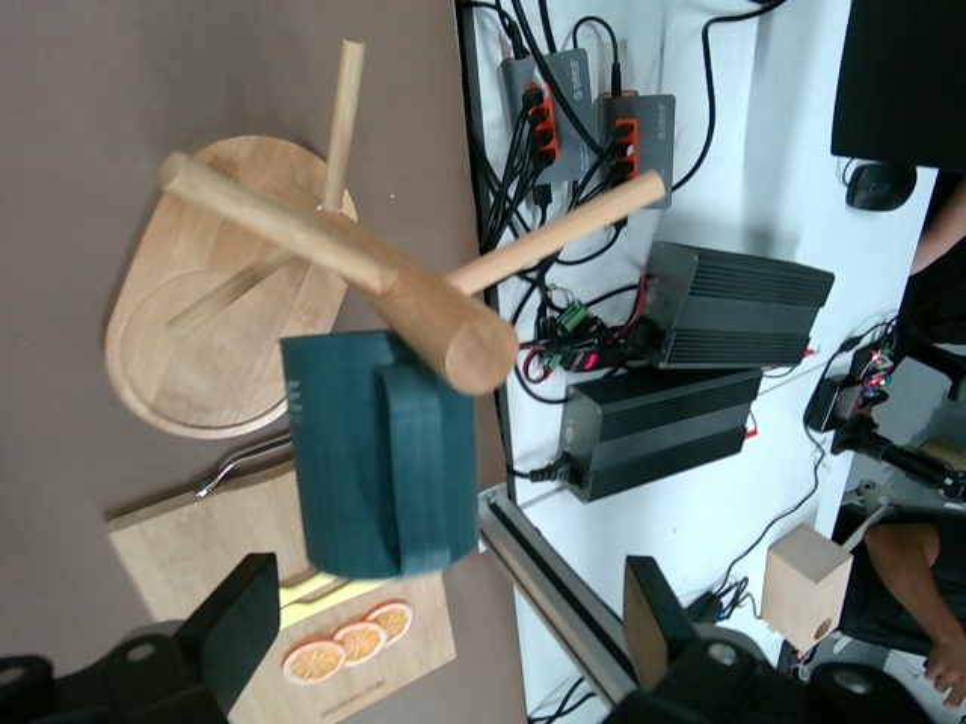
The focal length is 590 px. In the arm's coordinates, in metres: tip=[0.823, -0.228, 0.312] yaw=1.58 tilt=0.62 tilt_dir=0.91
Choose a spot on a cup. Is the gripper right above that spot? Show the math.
Cup: pixel (378, 453)
Spot straight below the gripper: (391, 500)
Gap right in the image ≈ 0.003 m
Gap up in the image ≈ 0.009 m
Image right, in the arm's axes = (cos(yaw), sin(yaw)) = (cos(1.58), sin(1.58)) = (-0.009, 1.000)
Image up, in the arm's axes = (-sin(yaw), cos(yaw)) = (-1.000, -0.009)
Move = gap right × image right + gap up × image up = 0.003 × (-0.009, 1.000) + 0.009 × (-1.000, -0.009) = (-0.009, 0.003) m
Target = tip + move = (0.823, -0.228) + (-0.009, 0.003) = (0.814, -0.225) m
Distance to move = √((-0.009)² + 0.003²) = 0.009 m
Lined up (within 0.02 m)? 0.009 < 0.02, so yes
